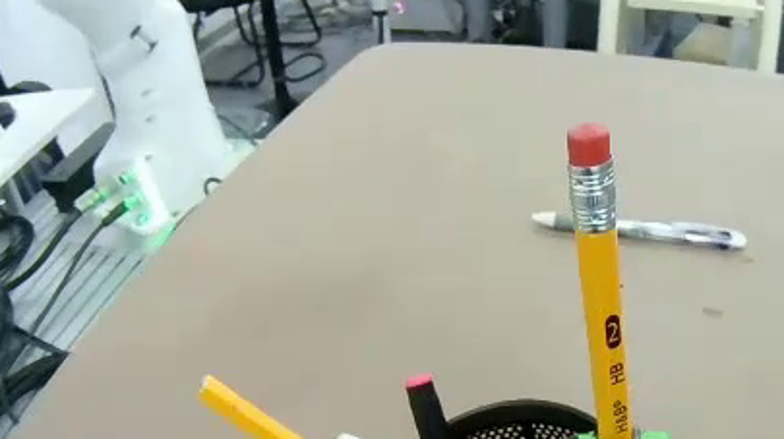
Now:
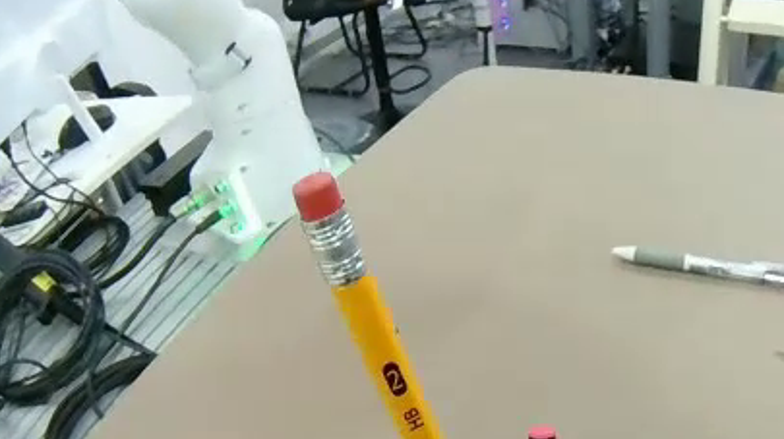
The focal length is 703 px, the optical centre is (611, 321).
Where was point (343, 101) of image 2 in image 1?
[238, 92]
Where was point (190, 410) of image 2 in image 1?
[110, 403]
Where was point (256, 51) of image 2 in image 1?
[161, 34]
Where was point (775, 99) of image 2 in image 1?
[682, 68]
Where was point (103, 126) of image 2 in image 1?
[4, 123]
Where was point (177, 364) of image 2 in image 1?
[93, 357]
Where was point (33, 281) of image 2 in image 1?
out of view
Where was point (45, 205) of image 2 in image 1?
out of view
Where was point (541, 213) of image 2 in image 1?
[454, 185]
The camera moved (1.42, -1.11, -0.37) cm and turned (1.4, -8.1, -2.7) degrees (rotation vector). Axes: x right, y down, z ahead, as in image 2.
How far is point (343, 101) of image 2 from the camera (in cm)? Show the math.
Match in image 1: (238, 92)
Lens distortion: too large to triangulate
Depth by eye ~ 257.0 cm
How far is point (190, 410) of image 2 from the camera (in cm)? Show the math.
Match in image 1: (110, 403)
Lens distortion: too large to triangulate
Depth by eye ~ 38.5 cm
